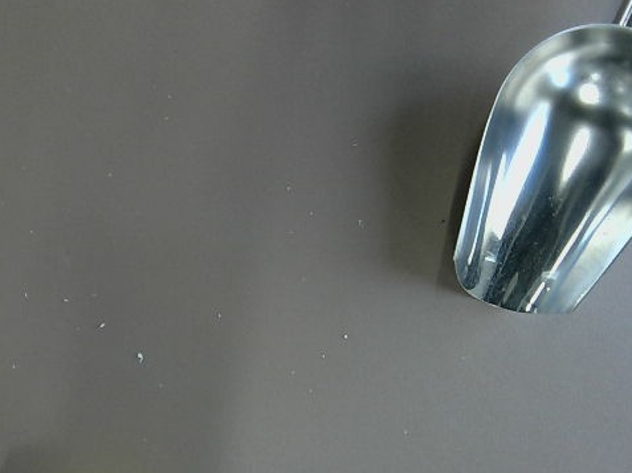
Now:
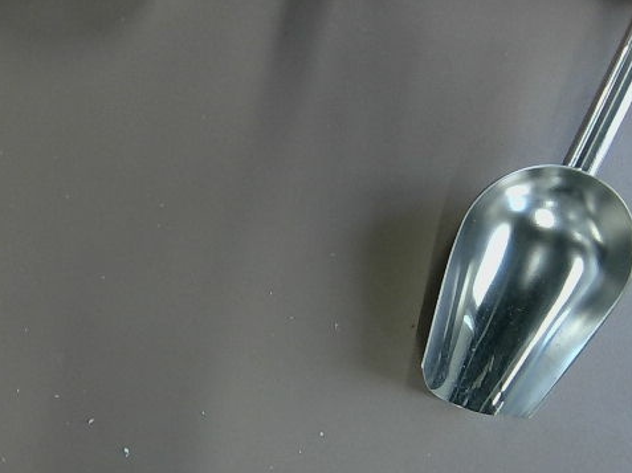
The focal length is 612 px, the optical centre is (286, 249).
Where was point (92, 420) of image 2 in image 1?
[103, 324]
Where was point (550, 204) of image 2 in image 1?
[596, 77]
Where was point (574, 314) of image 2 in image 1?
[623, 199]
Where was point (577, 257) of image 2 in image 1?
[627, 135]
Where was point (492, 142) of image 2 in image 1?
[530, 17]
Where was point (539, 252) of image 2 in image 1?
[584, 132]
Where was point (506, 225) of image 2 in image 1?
[546, 104]
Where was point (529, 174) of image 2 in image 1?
[572, 39]
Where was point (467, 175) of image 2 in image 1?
[502, 55]
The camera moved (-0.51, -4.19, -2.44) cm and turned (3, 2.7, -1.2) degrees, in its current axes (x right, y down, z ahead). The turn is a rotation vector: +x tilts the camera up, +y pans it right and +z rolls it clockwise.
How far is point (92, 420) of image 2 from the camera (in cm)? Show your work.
In image 1: (103, 324)
Lens distortion: small
With the camera's turn undone = (103, 324) rotated by (-3, -2.7, 1.2) degrees = (68, 354)
Parallax in y = 354 - 420 = -66 px
Pixels from centre = 354 - 249 = 105 px
Depth = (focal length * move down - pixels from centre * move ahead) / parallax = (612 * (-4.19) - 105 * (-2.44)) / (-66) = (-2564.28 - (-256.2)) / (-66) = -2308.08 / (-66) = 35.0 cm
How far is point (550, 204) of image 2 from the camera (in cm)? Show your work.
In image 1: (596, 77)
Lens distortion: small
With the camera's turn undone = (596, 77) rotated by (-3, -2.7, 1.2) degrees = (560, 120)
Parallax in y = 120 - 204 = -84 px
Pixels from centre = 120 - 249 = -129 px
Depth = (focal length * move down - pixels from centre * move ahead) / parallax = (612 * (-4.19) - (-129) * (-2.44)) / (-84) = (-2564.28 - 314.76) / (-84) = -2879.04 / (-84) = 34.3 cm
